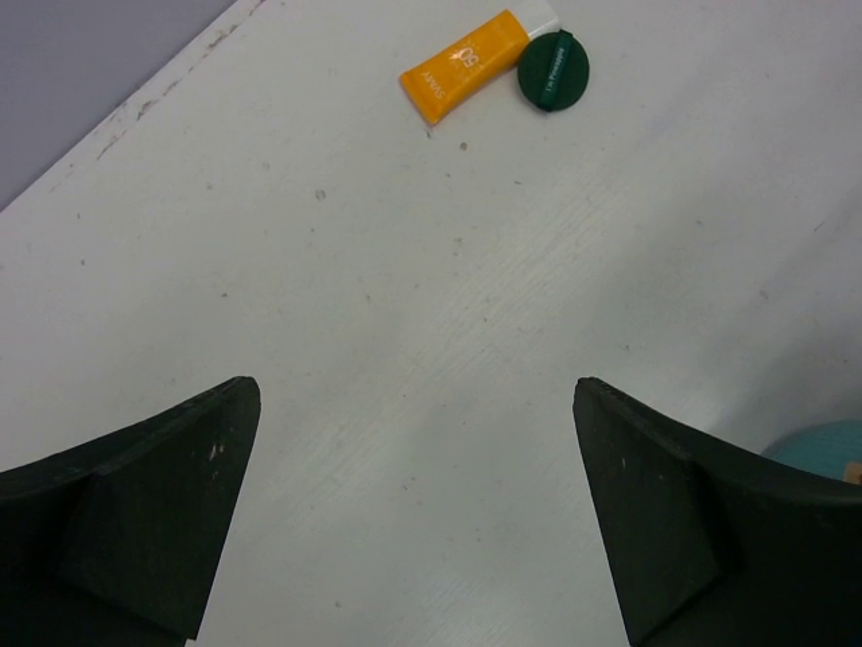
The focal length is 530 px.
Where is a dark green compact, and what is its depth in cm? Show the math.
Pixel: (555, 64)
Opposite edges: (536, 38), (570, 105)
Apparent size = sqrt((570 - 536)**2 + (105 - 38)**2) = 75 px
True size ~ 5.1 cm
Depth = focal length * true size / apparent size = 530 * 5.1 / 75 = 36.0 cm
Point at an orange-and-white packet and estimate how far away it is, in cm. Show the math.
Pixel: (486, 53)
Opposite edges: (469, 34), (496, 76)
Apparent size = sqrt((496 - 469)**2 + (76 - 34)**2) = 50 px
True size ~ 3.4 cm
Depth = focal length * true size / apparent size = 530 * 3.4 / 50 = 36.0 cm
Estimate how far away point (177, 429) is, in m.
0.104
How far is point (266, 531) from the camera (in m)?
0.351
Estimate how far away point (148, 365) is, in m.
0.366
